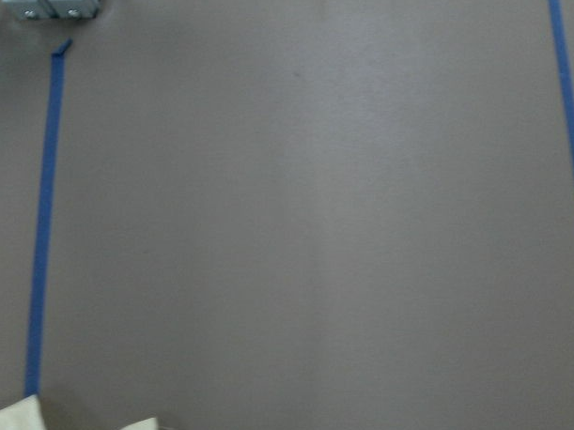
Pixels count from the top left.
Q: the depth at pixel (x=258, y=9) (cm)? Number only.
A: 35.4
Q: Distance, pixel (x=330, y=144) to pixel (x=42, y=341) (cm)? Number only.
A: 24.7
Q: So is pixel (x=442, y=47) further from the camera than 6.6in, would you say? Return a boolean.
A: true
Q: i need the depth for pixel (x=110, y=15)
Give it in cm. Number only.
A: 34.8
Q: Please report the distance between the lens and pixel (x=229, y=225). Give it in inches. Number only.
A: 12.5
